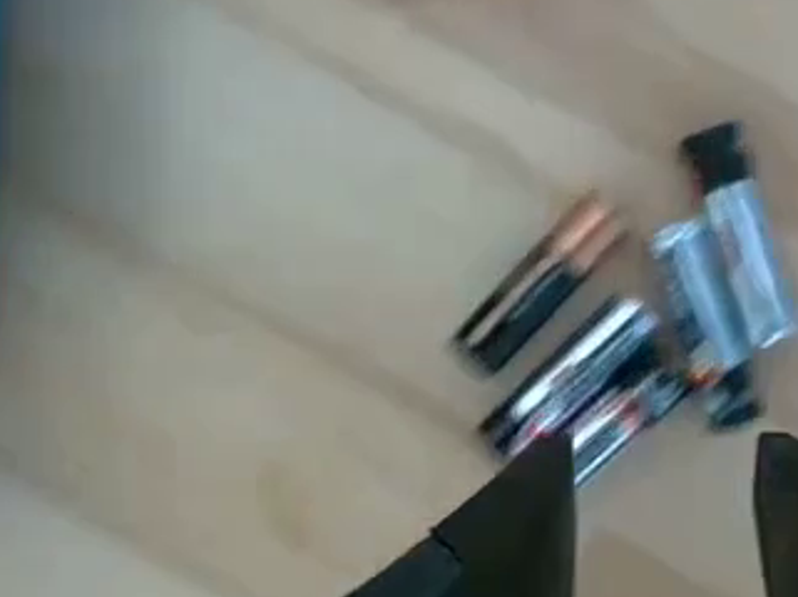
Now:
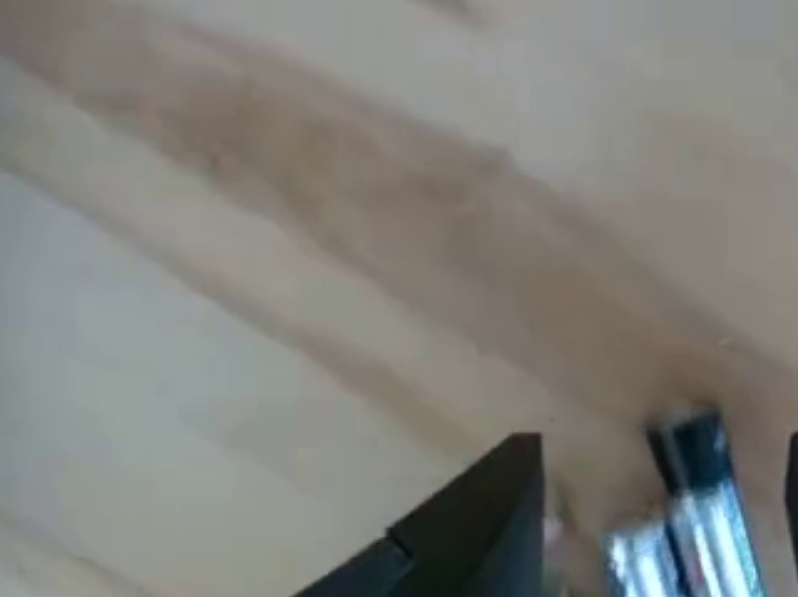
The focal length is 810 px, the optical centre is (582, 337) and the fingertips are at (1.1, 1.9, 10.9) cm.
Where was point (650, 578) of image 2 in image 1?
[691, 262]
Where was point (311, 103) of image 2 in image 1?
out of view
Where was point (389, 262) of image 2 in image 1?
[475, 38]
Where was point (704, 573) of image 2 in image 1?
[734, 256]
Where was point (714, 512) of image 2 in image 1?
[740, 202]
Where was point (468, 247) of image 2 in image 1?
[535, 21]
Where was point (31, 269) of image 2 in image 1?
[205, 70]
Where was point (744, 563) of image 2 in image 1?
[765, 243]
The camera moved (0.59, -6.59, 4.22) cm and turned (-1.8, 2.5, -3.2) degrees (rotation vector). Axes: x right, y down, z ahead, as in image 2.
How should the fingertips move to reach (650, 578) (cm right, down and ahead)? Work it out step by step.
In image 1: (691, 262)
Lens distortion: small
With the camera's turn undone = (691, 262) rotated by (1.8, -2.5, 3.2) degrees = (660, 242)
Shift in y = 242 - 578 = -336 px
Pixels from centre = 242 - 337 = -95 px
Depth = (focal length * move down - pixels from centre * move ahead) / shift = (810 * (-6.59) - (-95) * 4.22) / (-336) = (-5337.9 - (-400.9)) / (-336) = -4937 / (-336) = 14.7 cm
Right of the camera = (x - centre x) * depth / focal length = (650 - 582) * 14.7 / 810 = 1.2 cm
Down from the camera = (y - centre y) * depth / focal length = (578 - 337) * 14.7 / 810 = 4.4 cm
Offset = (right, down, depth) - fingertips = (1.2, 4.4, 14.7) - (1.1, 1.9, 10.9) = (0.1, 2.5, 3.8) cm
Would closing now pinch that exact spot? no
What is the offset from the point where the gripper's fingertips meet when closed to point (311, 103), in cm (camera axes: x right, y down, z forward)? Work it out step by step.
In image 1: out of view, so can't triangulate
Depth by eye: about 14.5 cm
Right of the camera = (x - centre x) * depth / focal length = (311 - 582) * 14.5 / 810 = -4.9 cm
Down from the camera = (y - centre y) * depth / focal length = (103 - 337) * 14.5 / 810 = -4.2 cm
Offset = (right, down, depth) - fingertips = (-4.9, -4.2, 14.5) - (1.1, 1.9, 10.9) = (-6.0, -6.1, 3.6) cm
Would closing now pinch that exact spot? no
